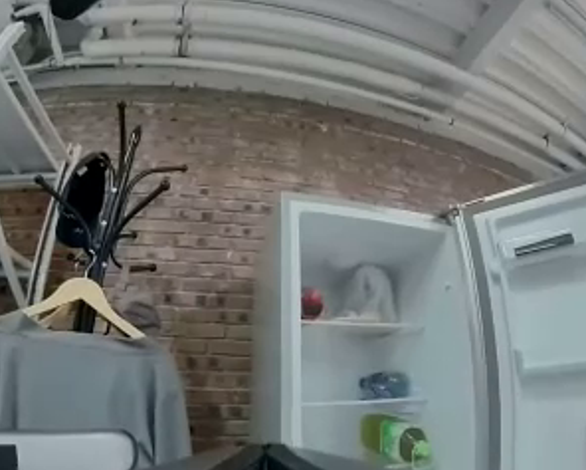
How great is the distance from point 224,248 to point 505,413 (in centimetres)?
85.9

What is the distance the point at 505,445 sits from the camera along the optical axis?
30.3 centimetres

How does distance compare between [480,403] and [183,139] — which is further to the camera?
[183,139]

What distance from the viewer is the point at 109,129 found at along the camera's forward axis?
120.1 centimetres

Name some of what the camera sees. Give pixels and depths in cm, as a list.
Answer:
- tall white fridge (377, 369): 69.4 cm

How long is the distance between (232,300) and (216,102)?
0.959m

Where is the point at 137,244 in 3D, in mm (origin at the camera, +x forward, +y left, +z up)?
(933, 516, -17)

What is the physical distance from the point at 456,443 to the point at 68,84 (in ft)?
6.889

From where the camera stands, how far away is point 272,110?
1407mm

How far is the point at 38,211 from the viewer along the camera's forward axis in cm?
95.0

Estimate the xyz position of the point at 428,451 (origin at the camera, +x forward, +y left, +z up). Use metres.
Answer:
(0.449, -0.270, -0.393)

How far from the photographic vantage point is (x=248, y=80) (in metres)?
1.479

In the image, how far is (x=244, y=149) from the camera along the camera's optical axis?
4.003ft

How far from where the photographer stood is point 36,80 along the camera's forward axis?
1.289 metres

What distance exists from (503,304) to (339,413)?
17.99 inches

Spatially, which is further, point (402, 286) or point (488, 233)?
point (402, 286)

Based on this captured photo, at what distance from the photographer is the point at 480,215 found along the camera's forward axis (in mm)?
458

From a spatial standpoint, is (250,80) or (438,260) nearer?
(438,260)
